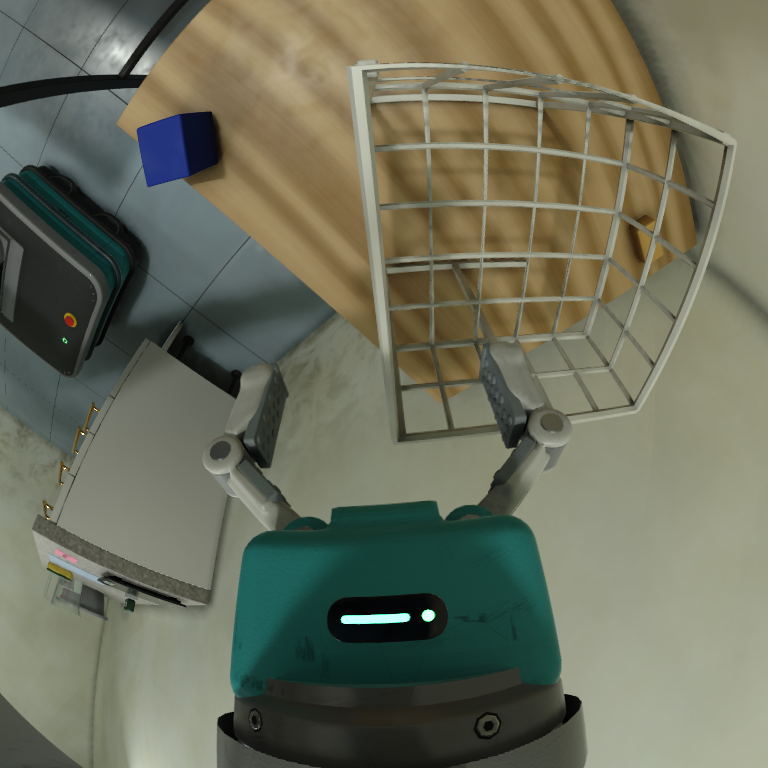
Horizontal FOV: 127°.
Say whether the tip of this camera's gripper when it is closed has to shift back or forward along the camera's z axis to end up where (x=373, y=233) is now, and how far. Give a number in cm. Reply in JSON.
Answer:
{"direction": "back", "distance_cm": 2.0}

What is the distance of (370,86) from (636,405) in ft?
0.695

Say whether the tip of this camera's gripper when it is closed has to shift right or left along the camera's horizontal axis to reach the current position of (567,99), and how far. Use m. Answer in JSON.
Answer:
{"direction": "right", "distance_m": 0.095}

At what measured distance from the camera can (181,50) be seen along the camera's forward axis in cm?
15.2

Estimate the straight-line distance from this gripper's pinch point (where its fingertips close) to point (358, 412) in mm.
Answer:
552

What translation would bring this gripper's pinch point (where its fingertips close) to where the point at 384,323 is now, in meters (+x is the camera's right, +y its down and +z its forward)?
(0.001, -0.016, 0.004)

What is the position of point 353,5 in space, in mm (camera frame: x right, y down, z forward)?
(-23, -288, 148)

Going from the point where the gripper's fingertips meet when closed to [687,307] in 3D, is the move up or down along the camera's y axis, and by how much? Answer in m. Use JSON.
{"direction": "up", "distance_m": 0.031}

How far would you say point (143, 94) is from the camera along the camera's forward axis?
171mm

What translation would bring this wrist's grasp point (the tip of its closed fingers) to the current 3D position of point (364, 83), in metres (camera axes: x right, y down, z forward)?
(-0.004, -0.075, -0.052)

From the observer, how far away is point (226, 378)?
1.205 metres

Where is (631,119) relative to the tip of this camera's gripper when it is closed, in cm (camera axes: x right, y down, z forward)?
(13.6, -13.8, -0.6)

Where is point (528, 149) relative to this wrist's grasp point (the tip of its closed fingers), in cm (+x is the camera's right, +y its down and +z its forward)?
(7.6, -11.6, 1.9)

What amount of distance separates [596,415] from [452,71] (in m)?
0.181

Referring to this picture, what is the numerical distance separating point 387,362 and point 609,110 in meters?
0.185

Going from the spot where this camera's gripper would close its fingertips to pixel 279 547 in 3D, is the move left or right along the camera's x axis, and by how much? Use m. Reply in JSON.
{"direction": "left", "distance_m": 0.018}

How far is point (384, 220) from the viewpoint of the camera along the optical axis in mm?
286

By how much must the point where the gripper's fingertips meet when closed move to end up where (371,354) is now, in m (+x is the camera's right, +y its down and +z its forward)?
(-0.026, -0.059, 0.636)

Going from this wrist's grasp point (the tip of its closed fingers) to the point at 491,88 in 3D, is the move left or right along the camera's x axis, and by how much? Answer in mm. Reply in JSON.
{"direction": "right", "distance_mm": 50}

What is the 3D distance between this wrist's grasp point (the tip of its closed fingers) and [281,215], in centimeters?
23.1
